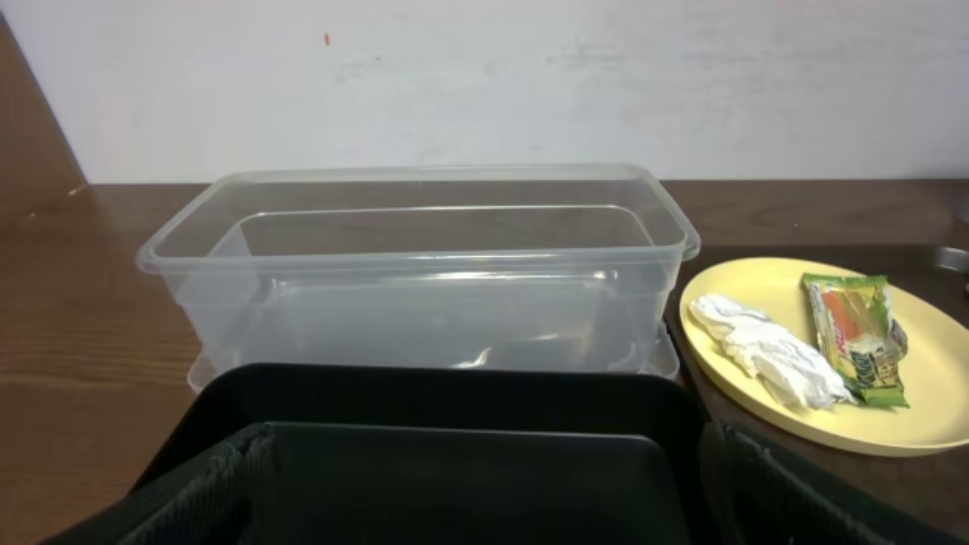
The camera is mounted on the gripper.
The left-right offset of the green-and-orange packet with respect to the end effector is 25.9 cm to the right.
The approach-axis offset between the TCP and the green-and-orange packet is 21.0 cm.
